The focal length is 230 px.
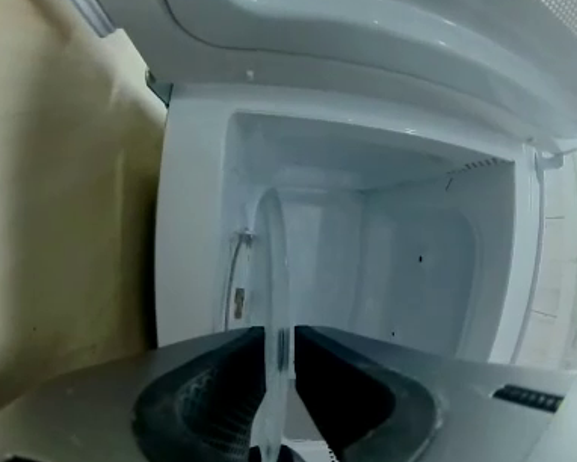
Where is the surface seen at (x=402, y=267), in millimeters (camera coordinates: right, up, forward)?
(136, -45, 257)

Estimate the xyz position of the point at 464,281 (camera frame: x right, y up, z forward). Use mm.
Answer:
(154, -46, 172)

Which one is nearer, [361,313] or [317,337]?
[317,337]

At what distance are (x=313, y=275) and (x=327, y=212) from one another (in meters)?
0.103

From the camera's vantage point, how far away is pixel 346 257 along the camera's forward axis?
363 millimetres

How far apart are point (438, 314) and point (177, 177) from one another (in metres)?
0.252

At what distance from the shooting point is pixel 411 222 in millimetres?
244

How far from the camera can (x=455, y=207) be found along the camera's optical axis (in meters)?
0.184

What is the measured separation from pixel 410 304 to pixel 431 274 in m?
0.048

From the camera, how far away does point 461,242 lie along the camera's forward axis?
0.177 m

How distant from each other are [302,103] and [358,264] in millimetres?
294

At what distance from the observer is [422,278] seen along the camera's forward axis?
0.225 meters

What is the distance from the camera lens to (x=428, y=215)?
8.62 inches

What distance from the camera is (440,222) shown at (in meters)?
0.202

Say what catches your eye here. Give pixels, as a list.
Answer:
- turntable plate (272, 264)

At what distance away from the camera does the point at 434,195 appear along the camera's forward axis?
209 millimetres

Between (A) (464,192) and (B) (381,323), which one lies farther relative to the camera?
(B) (381,323)

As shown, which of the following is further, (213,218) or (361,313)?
(361,313)
